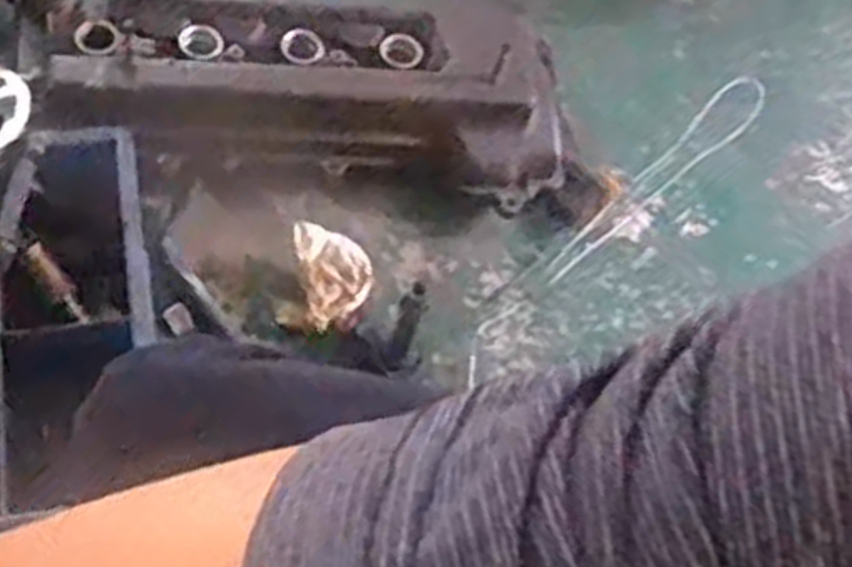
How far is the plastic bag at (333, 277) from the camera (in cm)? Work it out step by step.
Endpoints: (305, 221), (325, 333)
Actual size ≈ 9.5 cm
Apparent size = √((325 − 305)² + (333 − 221)²) = 114 px
Focal length ≈ 1160 px
Distance from the camera = focal length × actual size ÷ apparent size = 1160 × 9.5 ÷ 114 = 96.7 cm
